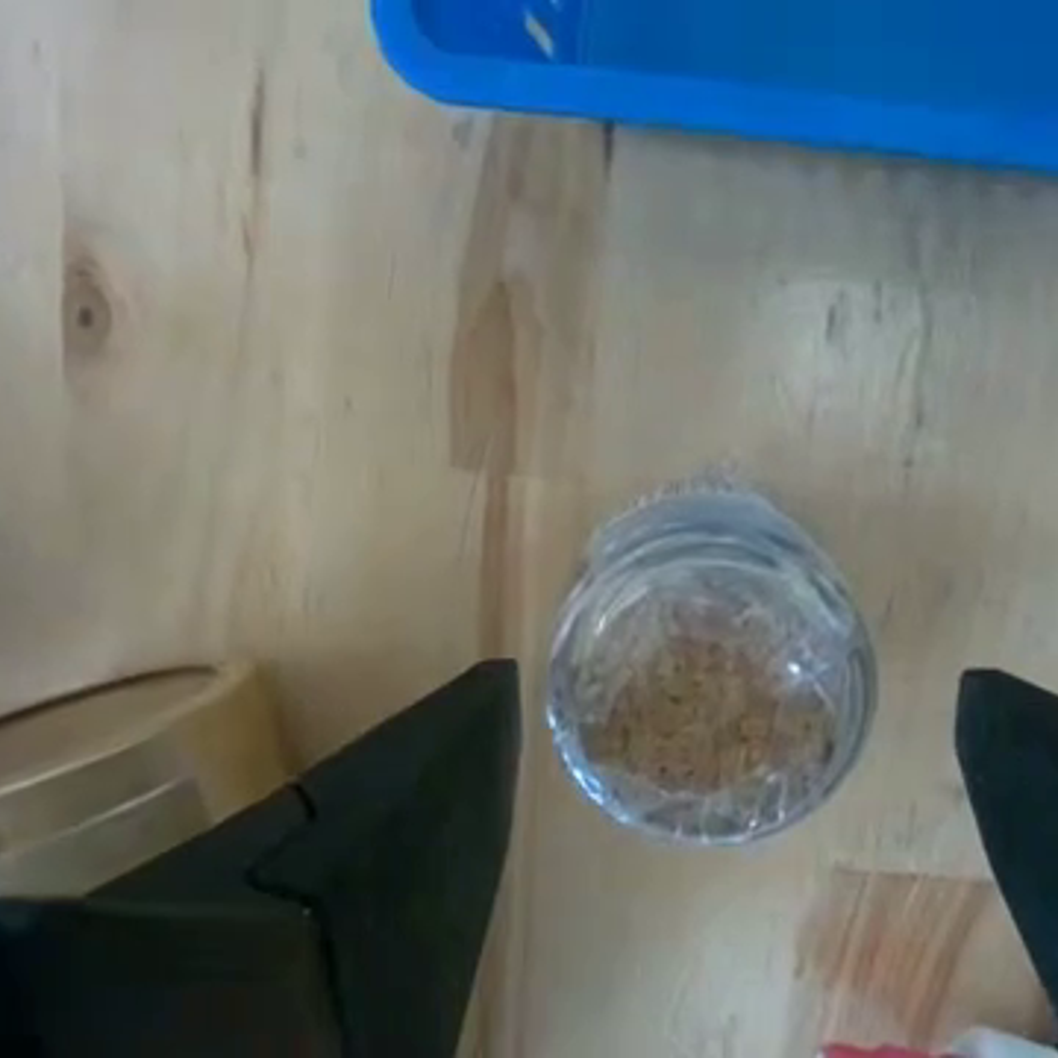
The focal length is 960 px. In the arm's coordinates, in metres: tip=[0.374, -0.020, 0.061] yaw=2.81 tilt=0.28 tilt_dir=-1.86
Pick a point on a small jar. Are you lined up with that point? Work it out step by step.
Small jar: pixel (712, 668)
Going straight down, the gripper lands at: (743, 703)
Gap right in the image: about -0.004 m
Gap up in the image: about 0.008 m
Image right, in the arm's axes = (cos(yaw), sin(yaw)) = (cos(2.81), sin(2.81)) = (-0.946, 0.326)
Image up, in the arm's axes = (-sin(yaw), cos(yaw)) = (-0.326, -0.946)
Move = gap right * image right + gap up * image up = -0.004 * (-0.946, 0.326) + 0.008 * (-0.326, -0.946) = (0.001, -0.009) m
Goal = tip + move = (0.374, -0.020) + (0.001, -0.009) = (0.375, -0.029) m
Length of the move = sqrt(0.001^2 + (-0.009)^2) = 0.009 m
Lined up (within 0.02 m)? 0.009 < 0.02, so yes
